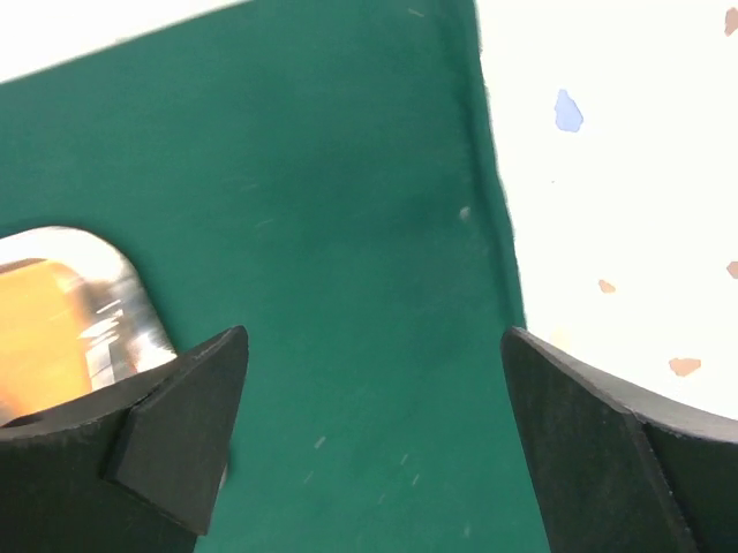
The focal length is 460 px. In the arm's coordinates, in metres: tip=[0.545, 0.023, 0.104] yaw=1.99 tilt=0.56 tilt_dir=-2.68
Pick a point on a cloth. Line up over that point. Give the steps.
Cloth: pixel (346, 230)
Going straight down, the gripper lands at: (379, 268)
Gap right in the picture ~ -0.017 m
Gap up in the picture ~ 0.018 m
Picture right, in the arm's axes = (cos(yaw), sin(yaw)) = (cos(1.99), sin(1.99)) = (-0.407, 0.913)
Picture up, in the arm's axes = (-sin(yaw), cos(yaw)) = (-0.913, -0.407)
Move = gap right * picture right + gap up * picture up = -0.017 * (-0.407, 0.913) + 0.018 * (-0.913, -0.407) = (-0.010, -0.023) m
New position = tip + move = (0.545, 0.023) + (-0.010, -0.023) = (0.535, 0.000) m
Length of the move = sqrt((-0.010)**2 + (-0.023)**2) = 0.025 m
Already lined up (within 0.02 m)? 0.025 >= 0.02, so no
